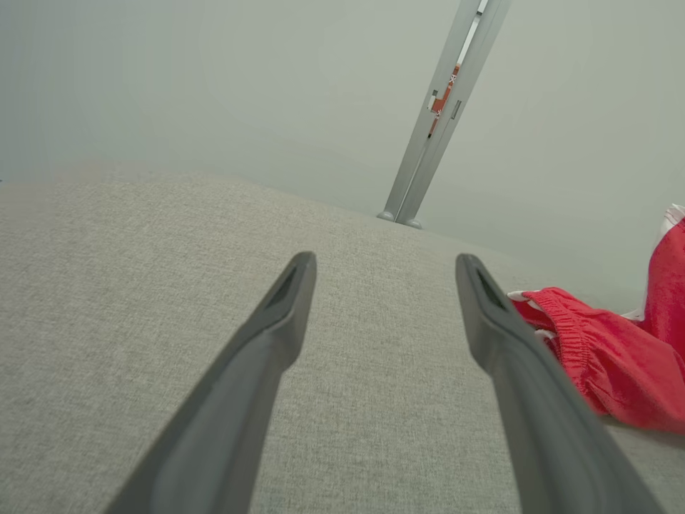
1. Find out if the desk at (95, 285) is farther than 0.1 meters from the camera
Yes
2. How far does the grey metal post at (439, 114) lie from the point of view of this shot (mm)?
644
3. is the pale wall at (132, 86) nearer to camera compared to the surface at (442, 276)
No
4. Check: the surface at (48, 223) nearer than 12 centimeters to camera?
No
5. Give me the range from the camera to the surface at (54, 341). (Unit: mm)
207
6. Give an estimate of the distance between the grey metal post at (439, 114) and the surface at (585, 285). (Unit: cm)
39.9
